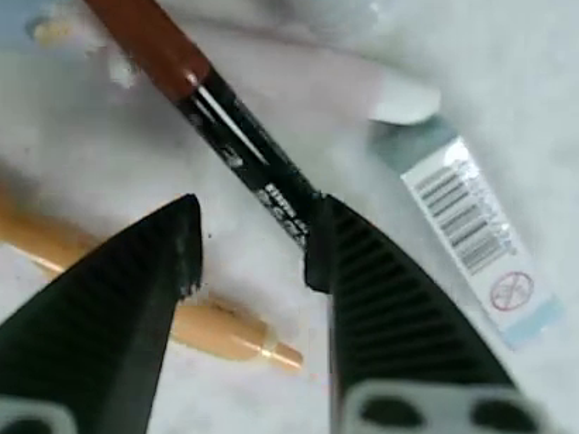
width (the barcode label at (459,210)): 1.4 centimeters
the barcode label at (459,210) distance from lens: 15.5 centimeters
